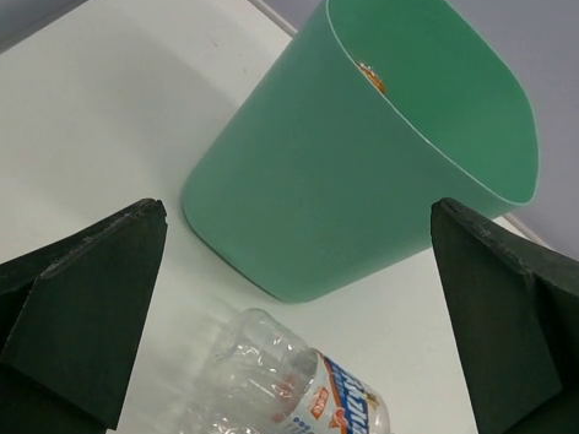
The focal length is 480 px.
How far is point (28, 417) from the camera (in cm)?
8.0
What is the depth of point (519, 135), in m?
0.416
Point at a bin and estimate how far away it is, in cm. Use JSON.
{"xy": [345, 130], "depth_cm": 30.6}
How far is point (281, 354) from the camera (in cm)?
38.3
